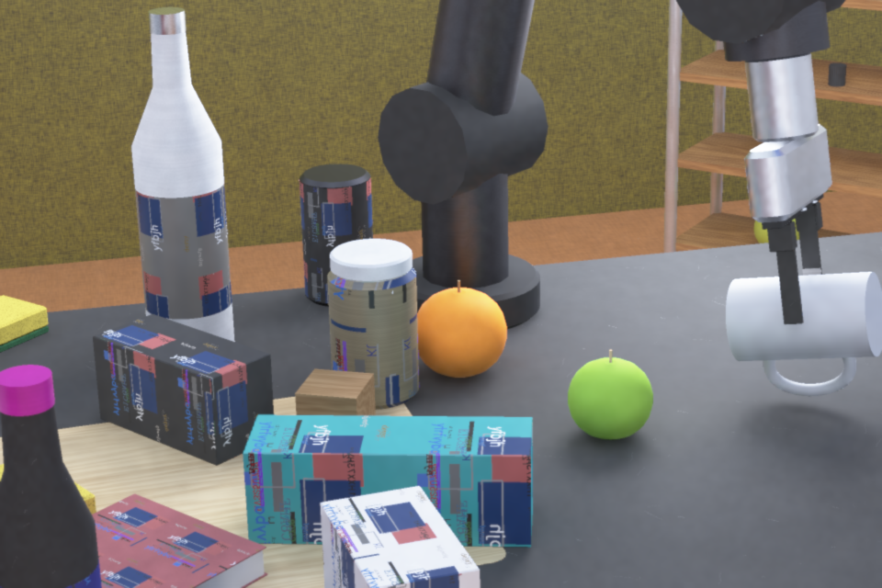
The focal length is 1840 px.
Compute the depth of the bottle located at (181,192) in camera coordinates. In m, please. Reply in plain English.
From the viewpoint of this photo, the bottle located at (181,192) is 1.55 m away.
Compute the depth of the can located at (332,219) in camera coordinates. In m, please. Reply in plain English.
From the viewpoint of this photo, the can located at (332,219) is 1.68 m away.
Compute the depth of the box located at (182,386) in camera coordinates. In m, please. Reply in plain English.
From the viewpoint of this photo, the box located at (182,386) is 1.41 m away.
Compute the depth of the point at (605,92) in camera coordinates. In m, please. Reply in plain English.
From the viewpoint of this photo, the point at (605,92) is 4.10 m away.
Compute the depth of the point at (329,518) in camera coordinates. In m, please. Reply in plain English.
From the viewpoint of this photo, the point at (329,518) is 1.15 m away.
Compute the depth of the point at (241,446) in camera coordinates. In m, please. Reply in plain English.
From the viewpoint of this photo, the point at (241,446) is 1.42 m away.
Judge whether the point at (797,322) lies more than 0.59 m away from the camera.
Yes.
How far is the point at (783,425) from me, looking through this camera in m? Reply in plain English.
Measured from the camera, the point at (783,425) is 1.45 m away.
